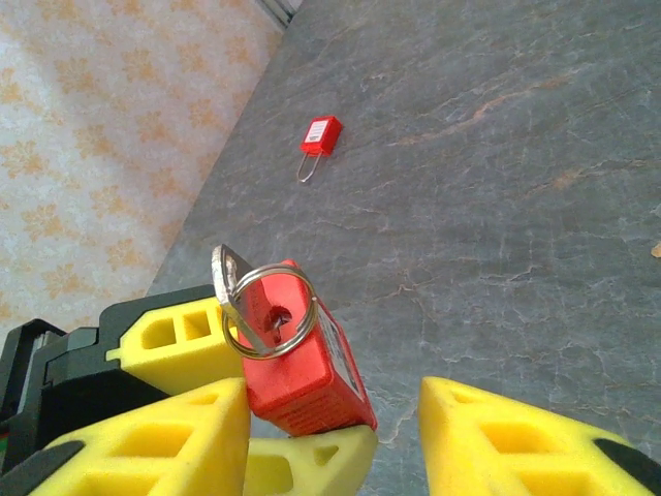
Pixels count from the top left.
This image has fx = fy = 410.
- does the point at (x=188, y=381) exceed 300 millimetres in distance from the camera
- no
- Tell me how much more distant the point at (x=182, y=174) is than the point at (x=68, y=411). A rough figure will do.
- roughly 605 millimetres
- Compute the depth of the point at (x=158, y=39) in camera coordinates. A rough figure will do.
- roughly 655 millimetres
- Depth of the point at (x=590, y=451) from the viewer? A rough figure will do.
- roughly 61 millimetres
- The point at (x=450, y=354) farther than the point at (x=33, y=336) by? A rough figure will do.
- roughly 164 millimetres
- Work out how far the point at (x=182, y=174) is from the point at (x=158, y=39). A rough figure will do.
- roughly 220 millimetres
